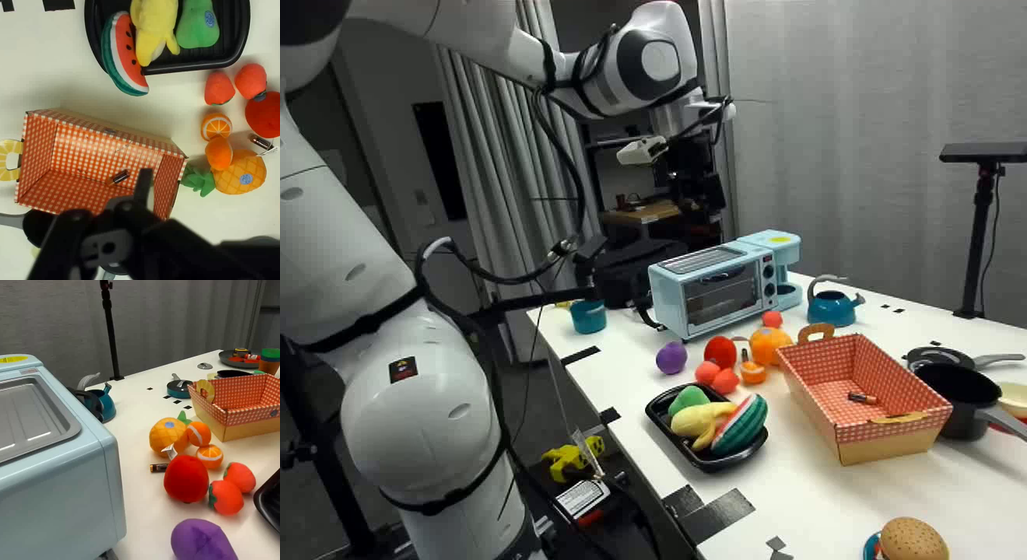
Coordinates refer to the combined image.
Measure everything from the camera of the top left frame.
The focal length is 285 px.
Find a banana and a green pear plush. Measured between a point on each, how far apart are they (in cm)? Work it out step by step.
Banana: at (157, 23), depth ≈ 41.6 cm
Green pear plush: at (198, 26), depth ≈ 41.4 cm
Gap across the image ≈ 5.9 cm
Depth gap = 41.6 − 41.4 = 0.2 cm
Total distance = √(gap across the image² + depth gap²) = √(5.9² + 0.2²) = 5.9 cm
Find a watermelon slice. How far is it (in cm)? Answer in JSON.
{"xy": [123, 55], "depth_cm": 42.8}
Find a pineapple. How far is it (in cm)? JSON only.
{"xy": [240, 175], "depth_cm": 50.2}
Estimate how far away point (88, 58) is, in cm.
49.7
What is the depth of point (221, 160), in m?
0.489
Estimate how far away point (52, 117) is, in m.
0.449
